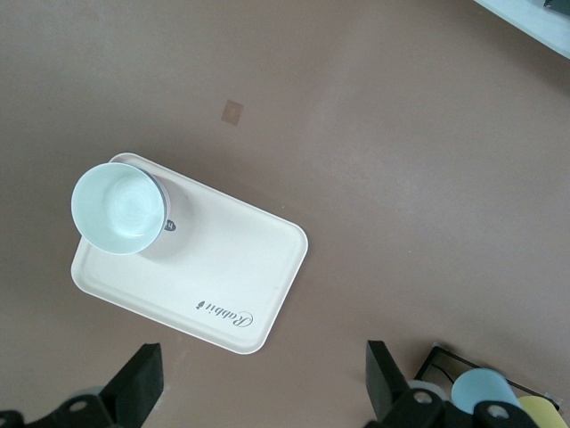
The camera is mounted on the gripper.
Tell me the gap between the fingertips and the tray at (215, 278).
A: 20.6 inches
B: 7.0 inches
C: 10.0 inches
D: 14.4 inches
D
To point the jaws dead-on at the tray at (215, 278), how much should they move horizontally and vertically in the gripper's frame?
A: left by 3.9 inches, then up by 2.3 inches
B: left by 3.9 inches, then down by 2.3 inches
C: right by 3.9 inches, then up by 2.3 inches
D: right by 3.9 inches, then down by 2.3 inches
B
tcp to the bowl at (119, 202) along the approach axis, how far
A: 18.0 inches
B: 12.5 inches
B
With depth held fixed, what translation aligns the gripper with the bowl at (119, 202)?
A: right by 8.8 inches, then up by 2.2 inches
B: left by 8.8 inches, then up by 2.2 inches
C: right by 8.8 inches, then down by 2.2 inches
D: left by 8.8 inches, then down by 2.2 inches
B
